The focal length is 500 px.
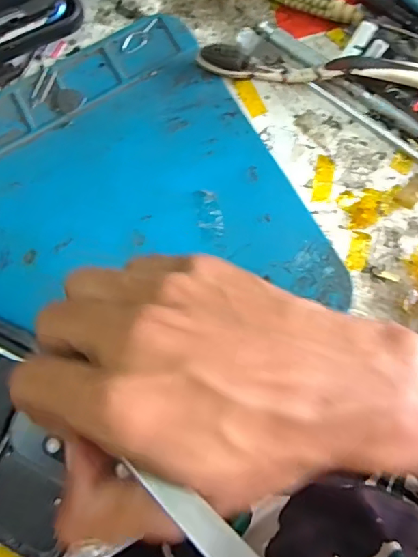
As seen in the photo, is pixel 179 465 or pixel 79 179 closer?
pixel 179 465

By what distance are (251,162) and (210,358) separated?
11.9 centimetres

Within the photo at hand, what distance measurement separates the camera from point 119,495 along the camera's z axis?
0.182m

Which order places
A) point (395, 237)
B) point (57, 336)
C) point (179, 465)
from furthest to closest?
1. point (395, 237)
2. point (57, 336)
3. point (179, 465)

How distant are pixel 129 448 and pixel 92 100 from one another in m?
0.185

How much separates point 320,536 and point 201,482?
27.3cm

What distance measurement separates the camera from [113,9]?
272 millimetres

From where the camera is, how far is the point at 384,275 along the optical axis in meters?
0.238

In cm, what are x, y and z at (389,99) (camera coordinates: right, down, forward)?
(9.5, -9.5, 24.2)

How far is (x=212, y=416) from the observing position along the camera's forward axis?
0.167 metres

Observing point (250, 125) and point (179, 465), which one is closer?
point (179, 465)

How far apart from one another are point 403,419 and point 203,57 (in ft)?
0.639

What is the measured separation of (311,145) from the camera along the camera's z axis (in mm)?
251

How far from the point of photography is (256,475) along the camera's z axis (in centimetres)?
17.4

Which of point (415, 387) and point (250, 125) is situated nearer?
point (415, 387)

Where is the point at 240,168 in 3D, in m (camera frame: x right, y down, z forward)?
(0.017, -0.059, 0.253)

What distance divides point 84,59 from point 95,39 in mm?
15

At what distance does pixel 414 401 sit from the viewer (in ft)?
0.588

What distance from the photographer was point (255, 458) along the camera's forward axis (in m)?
0.172

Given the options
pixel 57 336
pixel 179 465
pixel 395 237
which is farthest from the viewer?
pixel 395 237

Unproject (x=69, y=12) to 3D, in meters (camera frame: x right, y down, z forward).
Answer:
(-0.076, -0.145, 0.254)

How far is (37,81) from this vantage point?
27.3cm

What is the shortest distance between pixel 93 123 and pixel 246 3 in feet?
0.368
